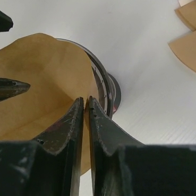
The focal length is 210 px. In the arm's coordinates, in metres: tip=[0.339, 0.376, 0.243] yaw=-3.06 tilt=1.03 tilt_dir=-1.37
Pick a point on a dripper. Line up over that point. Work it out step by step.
Dripper: pixel (108, 90)
Going straight down, the gripper lands at: (112, 103)
Error right in the image ≈ 0.014 m
Error up in the image ≈ 0.010 m
Image right, in the arm's axes = (cos(yaw), sin(yaw)) = (cos(-3.06), sin(-3.06)) = (-0.997, -0.082)
Image up, in the arm's axes = (-sin(yaw), cos(yaw)) = (0.082, -0.997)
Move = error right * image right + error up * image up = 0.014 * (-0.997, -0.082) + 0.010 * (0.082, -0.997) = (-0.013, -0.011) m
New position = tip + move = (0.339, 0.376) + (-0.013, -0.011) = (0.326, 0.365) m
Length of the move = sqrt((-0.013)^2 + (-0.011)^2) = 0.017 m
Lined up before moving (within 0.02 m)? 0.017 < 0.02, so yes
